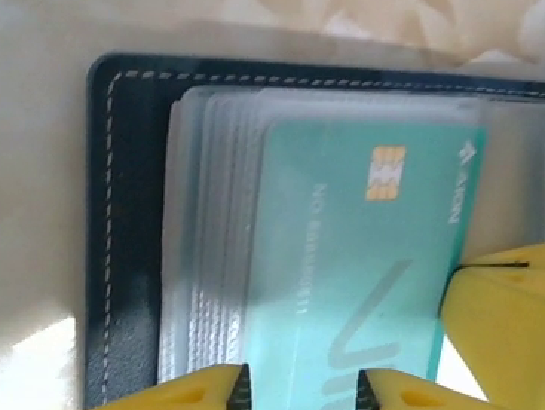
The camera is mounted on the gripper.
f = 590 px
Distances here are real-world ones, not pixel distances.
Q: distance between the point at [210, 118] and the point at [357, 245]? Round it.
Answer: 4 cm
Which one's nearer, the point at [210, 118] or the point at [367, 64]?
Answer: the point at [210, 118]
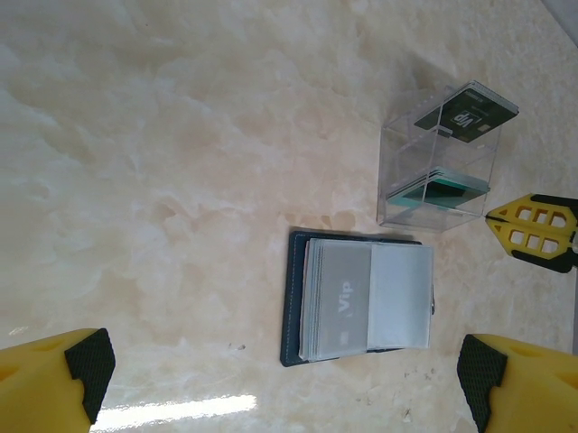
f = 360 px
Q: distance between the point at [321, 292] and the point at [338, 116]? Round it.
Answer: 15 cm
Which one's nearer, the point at [431, 61] or the point at [366, 303]?
Answer: the point at [366, 303]
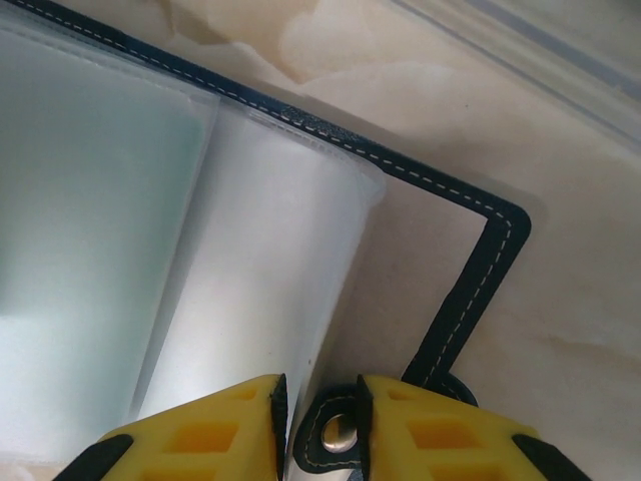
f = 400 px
Q: distance between the point at [13, 368] and the point at [273, 173]? Round it.
Answer: 10 cm
